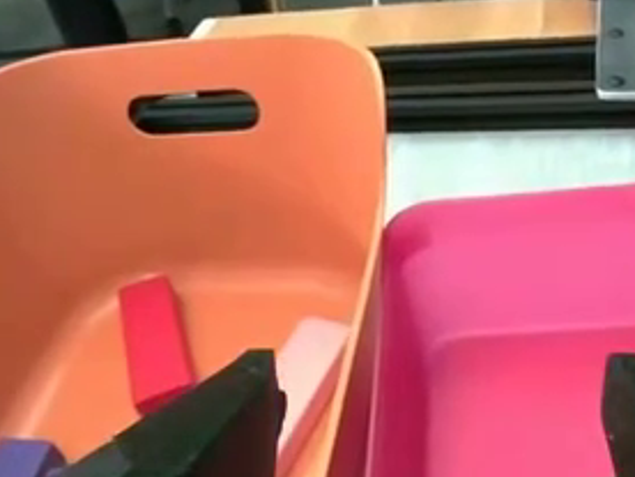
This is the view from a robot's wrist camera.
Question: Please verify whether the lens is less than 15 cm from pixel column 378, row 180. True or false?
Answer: False

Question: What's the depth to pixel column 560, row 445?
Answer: The depth is 26.2 cm.

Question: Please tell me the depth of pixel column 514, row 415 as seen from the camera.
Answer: It's about 27.6 cm away.

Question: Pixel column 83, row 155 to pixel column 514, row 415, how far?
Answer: I get 21.3 cm.

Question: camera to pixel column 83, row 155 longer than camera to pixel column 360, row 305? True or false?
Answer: True

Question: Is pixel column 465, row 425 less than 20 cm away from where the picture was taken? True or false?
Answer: False

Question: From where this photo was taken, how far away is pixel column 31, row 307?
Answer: It's about 34.1 cm away.

